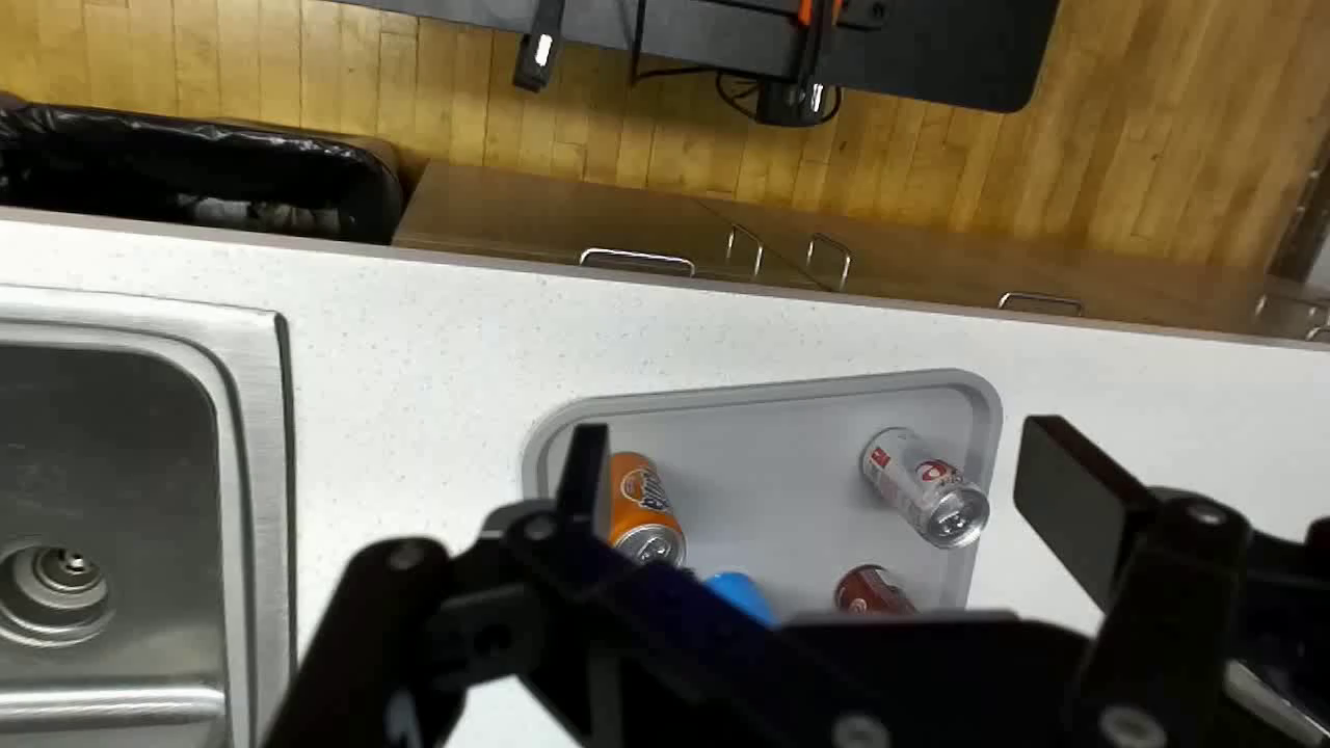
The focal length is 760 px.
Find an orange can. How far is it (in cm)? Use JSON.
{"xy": [644, 526], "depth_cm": 50.9}
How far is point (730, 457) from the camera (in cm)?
63.0
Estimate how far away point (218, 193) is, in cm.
80.5
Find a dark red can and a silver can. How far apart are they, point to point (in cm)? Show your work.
Dark red can: pixel (870, 593), depth ≈ 68.5 cm
Silver can: pixel (921, 484), depth ≈ 58.3 cm
Gap across the image ≈ 11.5 cm
Depth gap = 68.5 − 58.3 = 10.2 cm
Straight-line distance = √(gap across the image² + depth gap²) = √(11.5² + 10.2²) = 15.4 cm
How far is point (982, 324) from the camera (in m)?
0.642
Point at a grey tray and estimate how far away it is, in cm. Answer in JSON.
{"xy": [754, 448], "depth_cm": 63.2}
